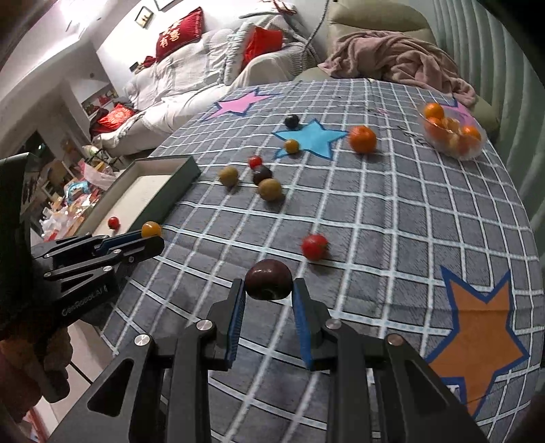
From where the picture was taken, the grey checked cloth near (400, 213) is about 18 centimeters away.
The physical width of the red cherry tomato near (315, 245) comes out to 2 centimeters.
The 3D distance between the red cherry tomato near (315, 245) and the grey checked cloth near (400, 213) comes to 10 centimeters.
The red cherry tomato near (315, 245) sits 17 centimeters from the camera.
